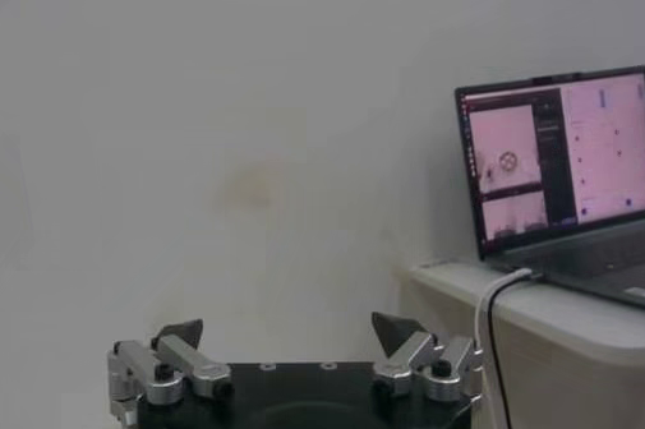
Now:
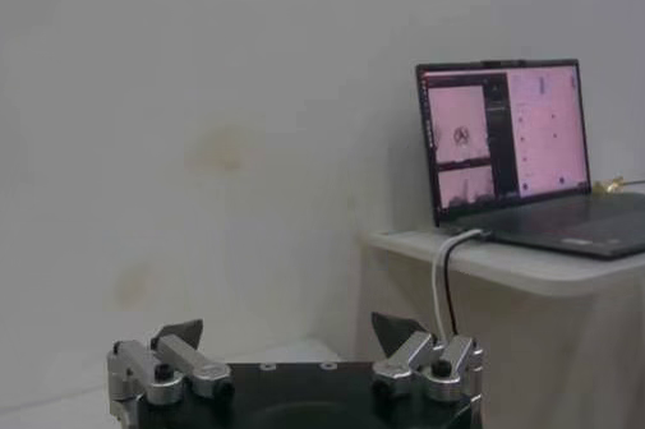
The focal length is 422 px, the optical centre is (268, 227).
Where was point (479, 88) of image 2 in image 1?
[528, 108]
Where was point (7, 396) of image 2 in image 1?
out of view
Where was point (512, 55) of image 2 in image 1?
[567, 68]
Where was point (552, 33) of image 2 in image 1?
[614, 36]
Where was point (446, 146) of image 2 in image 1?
[491, 173]
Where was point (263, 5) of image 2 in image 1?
[290, 36]
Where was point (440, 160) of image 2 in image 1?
[484, 189]
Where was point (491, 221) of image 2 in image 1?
[543, 255]
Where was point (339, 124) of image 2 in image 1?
[373, 153]
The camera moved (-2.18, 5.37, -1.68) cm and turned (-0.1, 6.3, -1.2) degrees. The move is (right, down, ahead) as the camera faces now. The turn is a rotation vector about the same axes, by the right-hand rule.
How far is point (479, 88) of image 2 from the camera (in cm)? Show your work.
Same point in image 1: (528, 108)
Lens distortion: small
Without the rotation = (528, 108) rotated by (0.1, -6.3, 1.2) degrees = (470, 119)
Shift in y = 119 - 88 = 31 px
Pixels from centre = 119 - 227 = -108 px
Depth = (focal length * move down - pixels from centre * move ahead) / shift = (422 * 5.37 - (-108) * (-1.68)) / 31 = (2266.14 - 181.44) / 31 = 2084.7 / 31 = 67.2 cm
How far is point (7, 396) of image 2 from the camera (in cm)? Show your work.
Same point in image 1: out of view, so can't triangulate
Estimated depth ~ 57.3 cm
